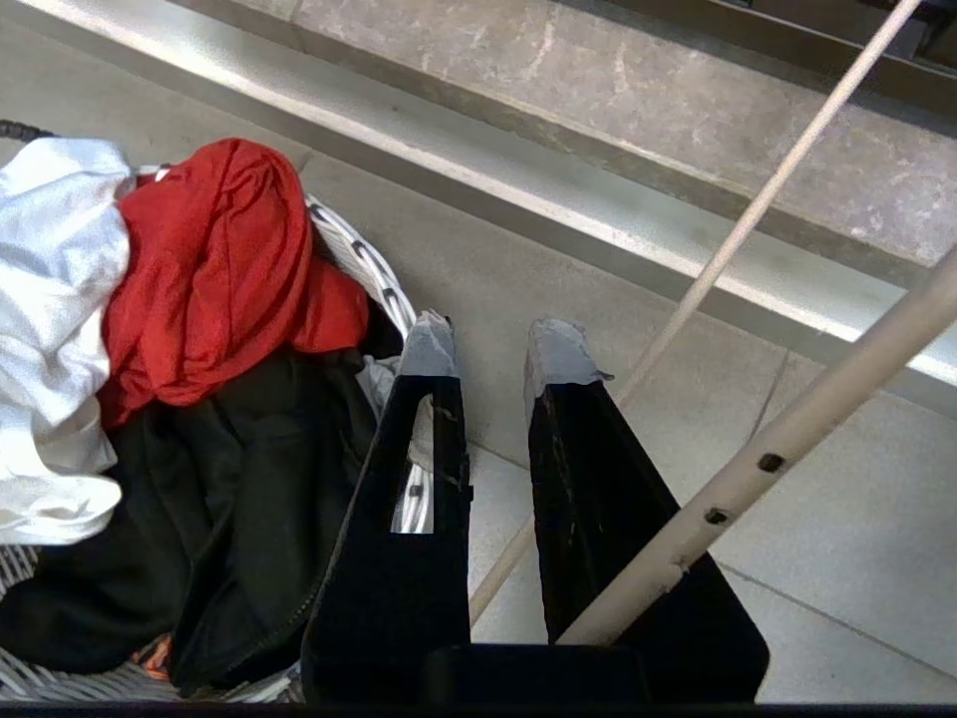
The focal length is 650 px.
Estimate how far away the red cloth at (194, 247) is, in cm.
39.0
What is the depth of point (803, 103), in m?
0.434
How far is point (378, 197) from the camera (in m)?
0.775
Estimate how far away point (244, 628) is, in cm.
37.7
